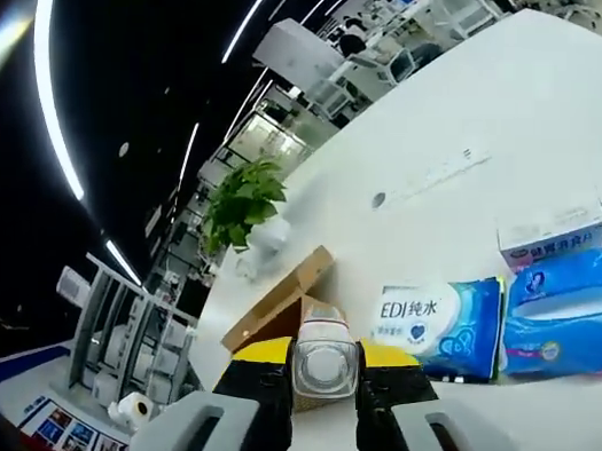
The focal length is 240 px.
Q1. How much distance separates the camera from the bottle at pixel (323, 362)? No need to be exact.
A1. 0.1 metres

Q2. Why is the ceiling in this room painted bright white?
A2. It isn't white; the ceiling is black.

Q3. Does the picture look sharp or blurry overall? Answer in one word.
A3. Blurry

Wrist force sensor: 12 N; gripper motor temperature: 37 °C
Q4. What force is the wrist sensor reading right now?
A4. 12 N

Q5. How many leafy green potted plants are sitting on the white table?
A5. There is one potted plant on the table.

Q6. Now find how far pixel (470, 316) is from pixel (252, 85). No need to be exact.
A6. 6.2 metres

